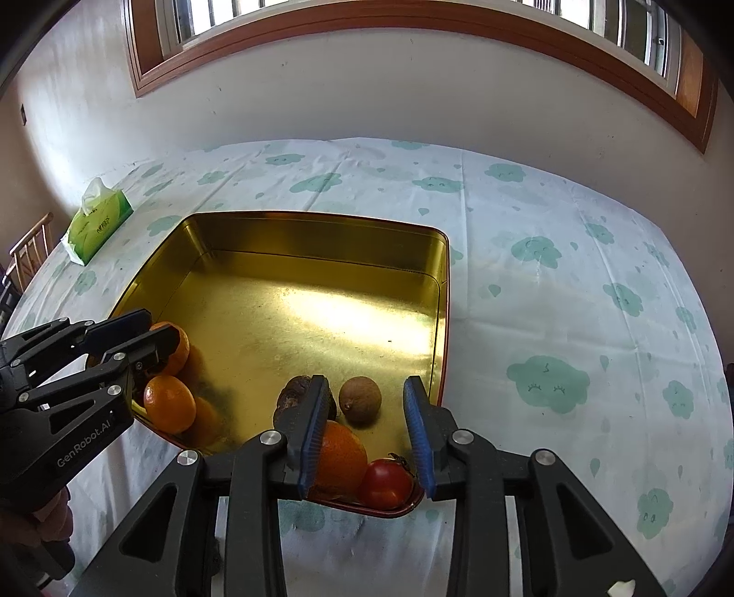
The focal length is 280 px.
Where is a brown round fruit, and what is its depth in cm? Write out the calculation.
Location: (360, 399)
Edges: (338, 402), (381, 402)
Span in the image = 381 - 338 = 43 px
Physical span ≈ 2.5 cm
Depth = focal length × physical span / span in the image = 280 × 2.5 / 43 = 16.3 cm
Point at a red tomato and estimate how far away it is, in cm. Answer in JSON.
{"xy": [385, 482], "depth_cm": 10.3}
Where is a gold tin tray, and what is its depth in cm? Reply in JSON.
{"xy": [293, 239], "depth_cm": 22.6}
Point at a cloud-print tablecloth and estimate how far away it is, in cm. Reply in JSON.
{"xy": [573, 298], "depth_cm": 21.0}
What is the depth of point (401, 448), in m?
0.150
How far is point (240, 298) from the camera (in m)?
0.222
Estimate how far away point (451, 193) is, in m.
0.310
